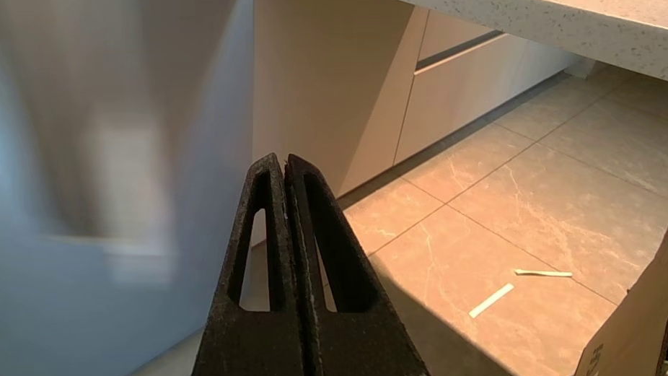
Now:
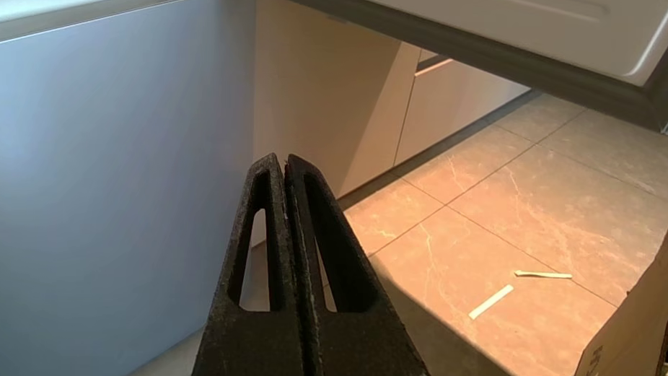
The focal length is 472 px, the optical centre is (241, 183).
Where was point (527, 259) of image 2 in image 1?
[527, 258]
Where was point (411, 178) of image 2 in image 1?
[411, 177]
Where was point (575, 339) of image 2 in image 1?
[575, 338]
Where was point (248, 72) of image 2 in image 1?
[247, 72]
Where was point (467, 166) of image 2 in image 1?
[466, 165]
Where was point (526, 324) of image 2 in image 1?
[526, 322]
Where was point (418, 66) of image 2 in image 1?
[417, 65]
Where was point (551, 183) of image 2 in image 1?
[551, 182]
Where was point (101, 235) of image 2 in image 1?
[100, 235]
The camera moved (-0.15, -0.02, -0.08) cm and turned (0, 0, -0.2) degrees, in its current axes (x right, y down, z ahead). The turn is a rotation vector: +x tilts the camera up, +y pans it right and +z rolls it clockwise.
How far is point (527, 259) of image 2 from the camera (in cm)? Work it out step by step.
Match in image 1: (527, 258)
Lens distortion: small
With the camera's turn undone = (527, 258) rotated by (0, 0, 0.2) degrees = (527, 259)
Shift in x = 527 - 527 = 0 px, too small to triangulate
Depth ≈ 131.4 cm
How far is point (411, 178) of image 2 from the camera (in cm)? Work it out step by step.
Match in image 1: (411, 177)
Lens distortion: small
With the camera's turn undone = (411, 177) rotated by (0, 0, 0.2) degrees = (411, 178)
Shift in x = 411 - 411 = 0 px, too small to triangulate
Depth ≈ 159.4 cm
